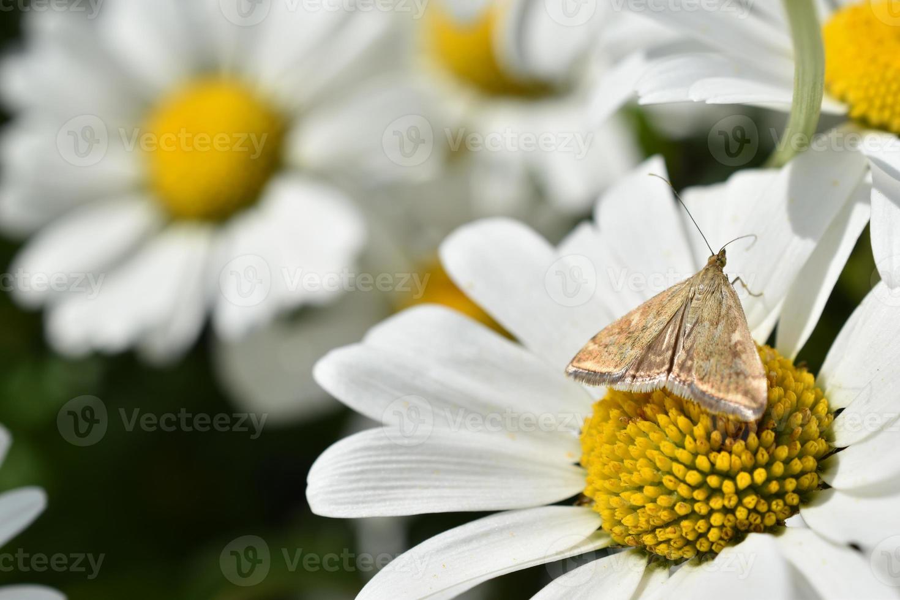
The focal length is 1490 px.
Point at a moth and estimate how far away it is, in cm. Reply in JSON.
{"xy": [683, 345], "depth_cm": 11.5}
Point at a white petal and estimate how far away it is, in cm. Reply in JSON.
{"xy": [436, 473], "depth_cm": 12.4}
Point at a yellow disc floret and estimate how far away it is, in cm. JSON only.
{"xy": [704, 463], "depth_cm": 11.7}
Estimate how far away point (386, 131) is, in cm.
18.3
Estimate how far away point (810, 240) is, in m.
0.121
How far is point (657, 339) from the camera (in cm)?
11.7
